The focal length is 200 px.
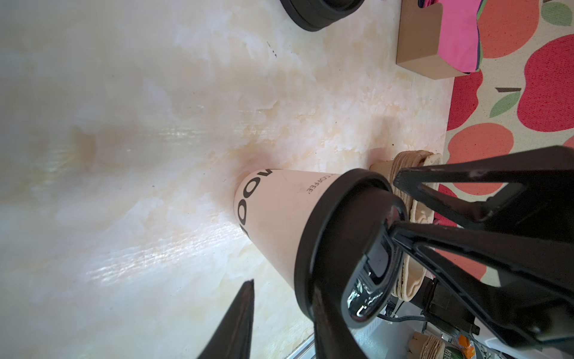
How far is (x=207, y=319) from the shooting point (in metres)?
0.186

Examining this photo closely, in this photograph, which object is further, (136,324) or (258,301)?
(258,301)

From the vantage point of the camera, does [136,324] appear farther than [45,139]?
Yes

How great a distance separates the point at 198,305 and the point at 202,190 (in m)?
0.098

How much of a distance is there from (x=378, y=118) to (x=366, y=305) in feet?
0.927

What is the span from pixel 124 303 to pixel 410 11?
46.4cm

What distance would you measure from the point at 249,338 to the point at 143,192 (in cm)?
11.3

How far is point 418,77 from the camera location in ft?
1.264

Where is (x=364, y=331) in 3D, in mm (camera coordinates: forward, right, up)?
(412, 167, -299)

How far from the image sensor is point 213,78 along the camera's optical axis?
156mm

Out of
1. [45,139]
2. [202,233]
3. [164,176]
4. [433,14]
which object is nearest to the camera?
[45,139]

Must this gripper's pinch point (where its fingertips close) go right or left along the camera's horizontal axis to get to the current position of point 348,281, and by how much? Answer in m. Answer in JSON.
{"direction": "right", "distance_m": 0.027}

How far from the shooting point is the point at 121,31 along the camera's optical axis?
0.394 ft

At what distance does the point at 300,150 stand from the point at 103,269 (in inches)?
7.32

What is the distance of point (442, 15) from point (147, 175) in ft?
1.308

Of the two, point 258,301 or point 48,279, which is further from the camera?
point 258,301

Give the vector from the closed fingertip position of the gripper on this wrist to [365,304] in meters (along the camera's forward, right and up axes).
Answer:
(0.005, 0.041, -0.010)

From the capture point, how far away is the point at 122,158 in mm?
130

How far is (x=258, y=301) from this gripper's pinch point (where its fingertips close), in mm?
151

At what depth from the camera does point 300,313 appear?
271 millimetres

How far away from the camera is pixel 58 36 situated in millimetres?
105

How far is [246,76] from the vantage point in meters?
0.172

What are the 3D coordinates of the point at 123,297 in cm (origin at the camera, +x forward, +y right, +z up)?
(14.2, -11.3, -8.0)

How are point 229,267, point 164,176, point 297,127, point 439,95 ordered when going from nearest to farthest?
point 164,176 < point 229,267 < point 297,127 < point 439,95

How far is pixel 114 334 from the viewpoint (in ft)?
0.467

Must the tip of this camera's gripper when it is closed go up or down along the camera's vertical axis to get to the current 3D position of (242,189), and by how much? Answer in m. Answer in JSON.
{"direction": "up", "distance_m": 0.040}

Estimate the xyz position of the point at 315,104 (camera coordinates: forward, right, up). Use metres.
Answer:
(0.228, 0.037, 0.076)
